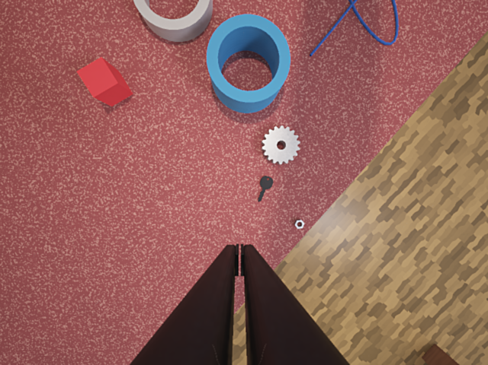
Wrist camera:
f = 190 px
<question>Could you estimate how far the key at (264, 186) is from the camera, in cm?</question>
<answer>29.1 centimetres.</answer>
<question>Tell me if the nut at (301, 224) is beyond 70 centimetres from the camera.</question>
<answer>No</answer>
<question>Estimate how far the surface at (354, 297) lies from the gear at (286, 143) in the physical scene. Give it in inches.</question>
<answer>Just about 46.3 inches.</answer>
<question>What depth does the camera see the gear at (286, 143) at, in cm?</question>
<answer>That's 27.6 centimetres.</answer>
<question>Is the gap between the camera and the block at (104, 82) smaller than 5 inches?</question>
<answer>No</answer>
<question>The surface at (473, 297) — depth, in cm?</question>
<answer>Roughly 108.1 centimetres from the viewpoint.</answer>
